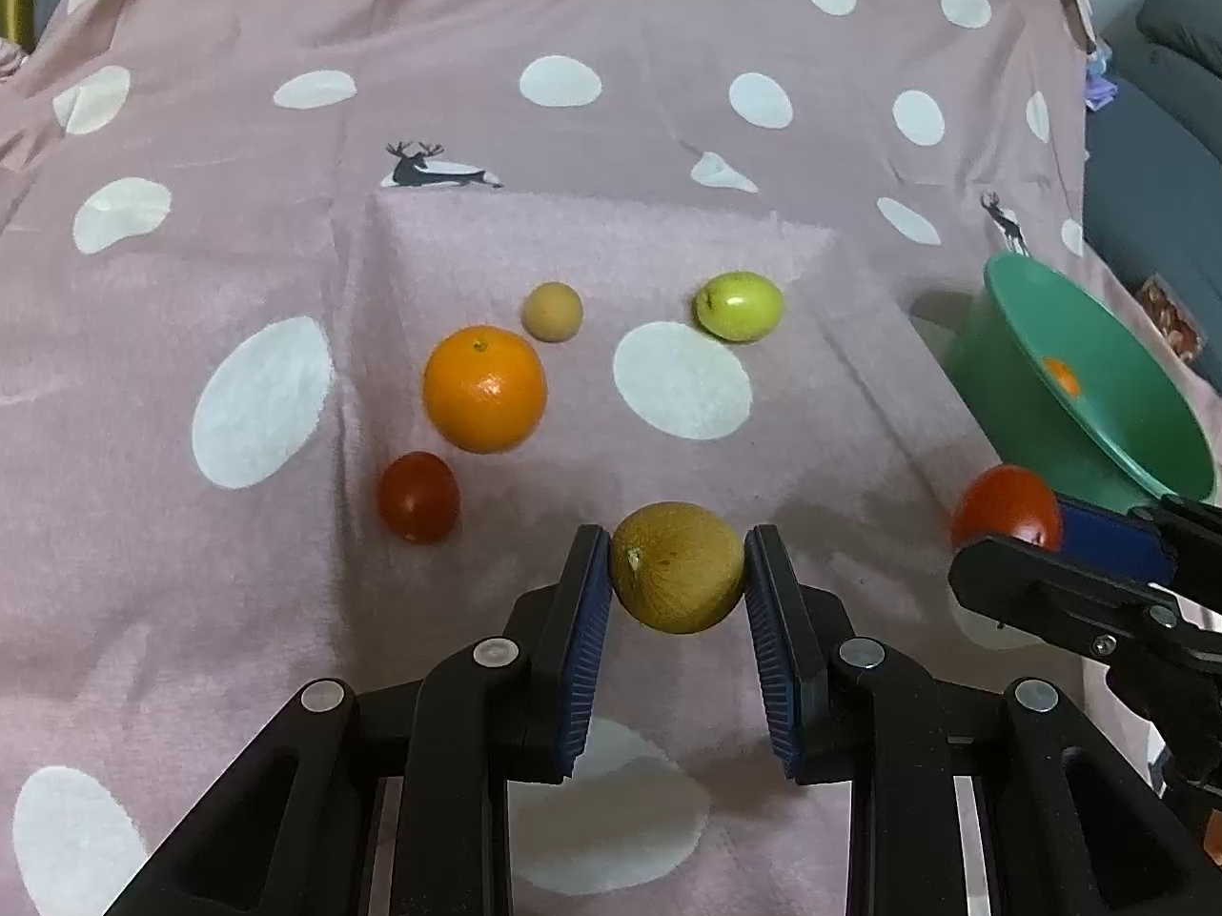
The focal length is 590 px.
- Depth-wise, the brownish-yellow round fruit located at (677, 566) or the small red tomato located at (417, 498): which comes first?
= brownish-yellow round fruit
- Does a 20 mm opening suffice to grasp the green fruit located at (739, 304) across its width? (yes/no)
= no
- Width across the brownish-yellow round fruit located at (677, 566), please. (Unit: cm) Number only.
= 2.6
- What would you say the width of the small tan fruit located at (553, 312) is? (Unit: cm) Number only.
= 2.9
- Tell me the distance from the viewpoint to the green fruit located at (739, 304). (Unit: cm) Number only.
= 28.1
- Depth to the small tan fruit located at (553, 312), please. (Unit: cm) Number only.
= 25.0
